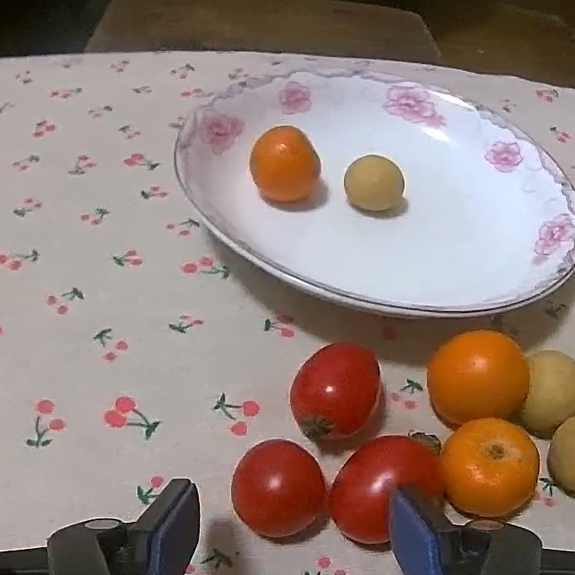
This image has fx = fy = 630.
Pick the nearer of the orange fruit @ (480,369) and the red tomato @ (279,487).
red tomato
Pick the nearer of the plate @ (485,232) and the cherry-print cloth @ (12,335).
cherry-print cloth
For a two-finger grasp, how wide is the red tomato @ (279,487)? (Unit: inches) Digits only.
1.1
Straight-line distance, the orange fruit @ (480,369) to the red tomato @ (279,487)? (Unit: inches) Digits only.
3.1
